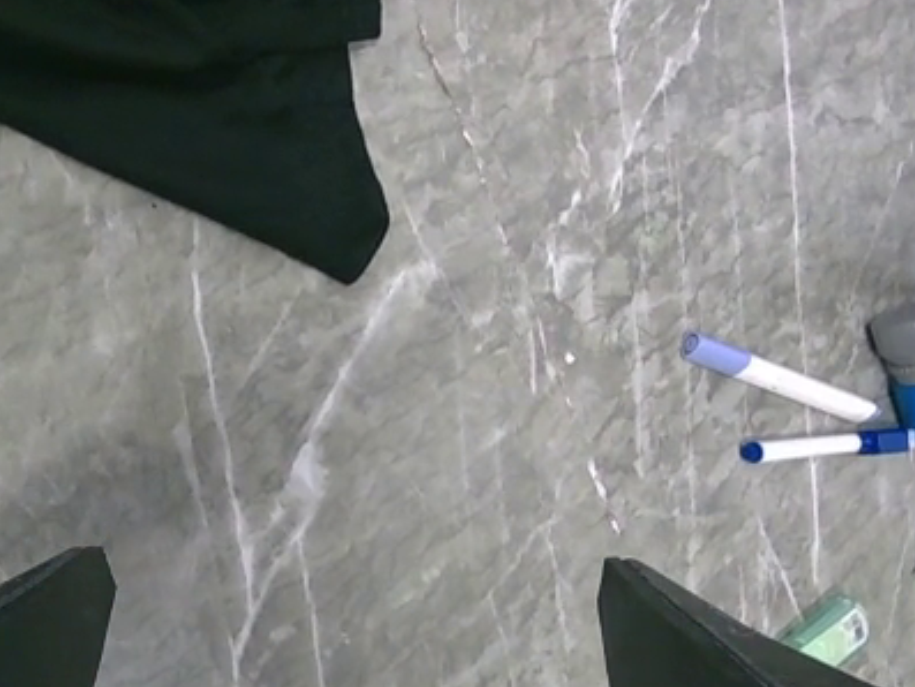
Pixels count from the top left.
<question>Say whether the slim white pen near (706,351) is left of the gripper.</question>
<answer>No.</answer>
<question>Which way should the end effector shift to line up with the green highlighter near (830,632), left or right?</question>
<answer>right</answer>
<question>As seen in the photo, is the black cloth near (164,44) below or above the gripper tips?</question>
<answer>Above.</answer>
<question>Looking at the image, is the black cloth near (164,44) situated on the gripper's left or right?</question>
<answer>left</answer>
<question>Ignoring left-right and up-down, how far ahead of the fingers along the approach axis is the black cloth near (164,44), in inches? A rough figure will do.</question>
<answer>7</answer>
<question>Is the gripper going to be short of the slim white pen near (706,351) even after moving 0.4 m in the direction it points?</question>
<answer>No.</answer>
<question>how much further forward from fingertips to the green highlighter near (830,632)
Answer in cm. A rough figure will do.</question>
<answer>12</answer>
